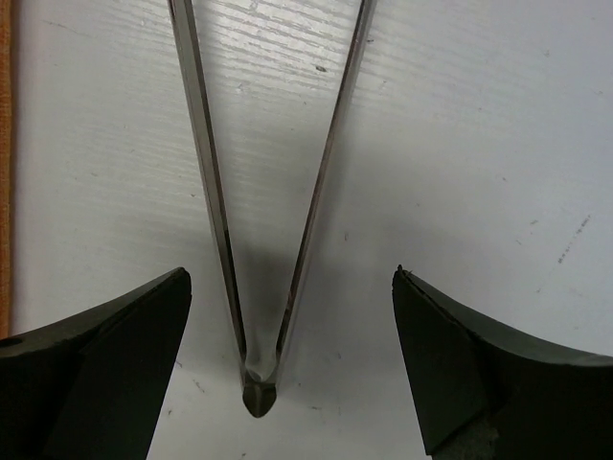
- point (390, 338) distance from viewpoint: 19 cm
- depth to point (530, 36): 15 cm
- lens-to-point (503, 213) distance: 17 cm
